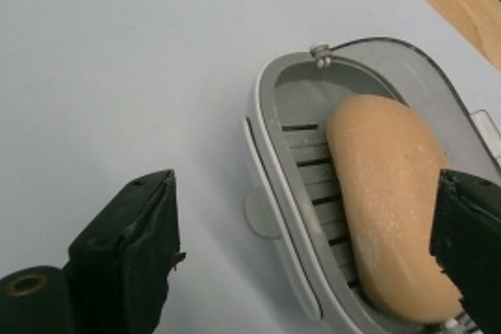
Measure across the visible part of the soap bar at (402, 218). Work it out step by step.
Physical span ≈ 9.2 cm
Edges: (375, 97), (426, 322)
Span in the image = √((426 − 375)² + (322 − 97)²) = 231 px
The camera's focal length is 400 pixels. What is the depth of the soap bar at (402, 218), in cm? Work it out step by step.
Distance from the camera = focal length × physical span ÷ span in the image = 400 × 9.2 ÷ 231 = 15.9 cm
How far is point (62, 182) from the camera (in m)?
0.197
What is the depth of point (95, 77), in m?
0.218
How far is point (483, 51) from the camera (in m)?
0.257
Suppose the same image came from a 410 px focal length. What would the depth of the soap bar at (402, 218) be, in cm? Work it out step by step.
Distance from the camera = focal length × physical span ÷ span in the image = 410 × 9.2 ÷ 231 = 16.3 cm
